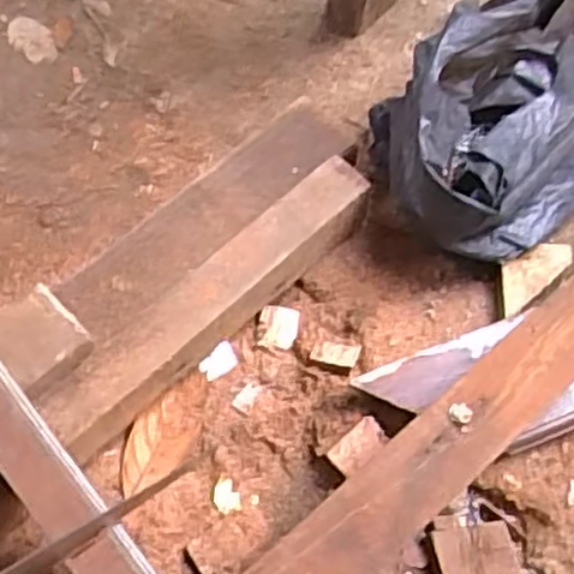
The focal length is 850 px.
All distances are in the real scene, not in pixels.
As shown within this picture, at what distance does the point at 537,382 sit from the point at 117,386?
274mm

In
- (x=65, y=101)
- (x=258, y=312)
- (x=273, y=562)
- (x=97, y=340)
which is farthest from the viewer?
(x=65, y=101)

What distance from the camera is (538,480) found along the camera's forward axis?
1.936 ft

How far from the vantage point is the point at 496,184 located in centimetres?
62.1

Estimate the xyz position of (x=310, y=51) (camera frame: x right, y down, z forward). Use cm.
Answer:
(2.0, -20.1, 72.7)

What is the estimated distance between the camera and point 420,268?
65.2 cm

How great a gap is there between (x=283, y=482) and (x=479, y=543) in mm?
142

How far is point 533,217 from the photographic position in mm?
631

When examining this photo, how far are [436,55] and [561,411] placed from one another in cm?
25.7

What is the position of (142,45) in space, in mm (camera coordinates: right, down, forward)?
(-122, -203, 719)

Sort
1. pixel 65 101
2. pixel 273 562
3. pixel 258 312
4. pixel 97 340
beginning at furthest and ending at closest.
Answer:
pixel 65 101 > pixel 258 312 > pixel 97 340 > pixel 273 562

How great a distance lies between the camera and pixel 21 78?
27.87 inches

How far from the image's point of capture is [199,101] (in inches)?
27.74

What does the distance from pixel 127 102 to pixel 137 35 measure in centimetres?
6.6

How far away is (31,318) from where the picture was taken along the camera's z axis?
21.56 inches

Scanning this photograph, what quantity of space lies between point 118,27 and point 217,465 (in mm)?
378

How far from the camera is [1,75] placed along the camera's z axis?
0.707 meters

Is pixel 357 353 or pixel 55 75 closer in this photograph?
pixel 357 353

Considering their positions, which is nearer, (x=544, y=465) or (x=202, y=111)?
(x=544, y=465)

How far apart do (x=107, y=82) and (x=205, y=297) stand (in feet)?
0.789

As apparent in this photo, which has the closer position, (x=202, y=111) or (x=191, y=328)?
(x=191, y=328)

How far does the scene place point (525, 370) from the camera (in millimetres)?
556

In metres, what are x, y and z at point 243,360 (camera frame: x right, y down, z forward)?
(-0.033, 0.056, 0.635)
